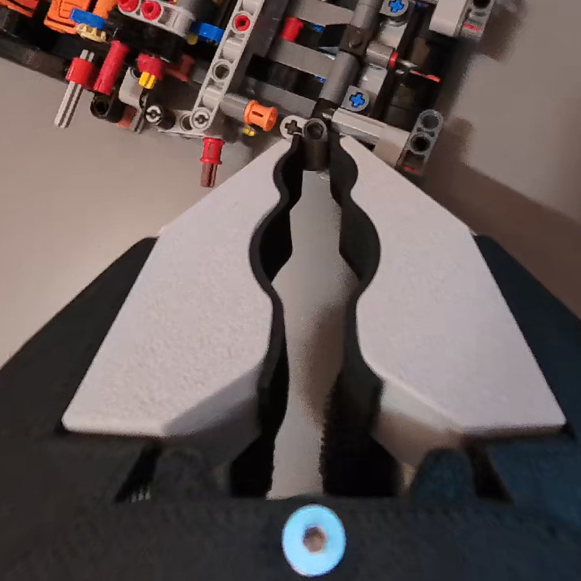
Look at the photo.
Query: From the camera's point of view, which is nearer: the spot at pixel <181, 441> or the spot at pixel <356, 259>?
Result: Should be the spot at pixel <181, 441>.
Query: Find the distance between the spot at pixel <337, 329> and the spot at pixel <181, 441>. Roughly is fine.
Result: Looks like 12cm.
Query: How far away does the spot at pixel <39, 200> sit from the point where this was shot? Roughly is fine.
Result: It's roughly 20cm from the lens.
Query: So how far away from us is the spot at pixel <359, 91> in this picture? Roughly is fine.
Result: It's about 15cm away.
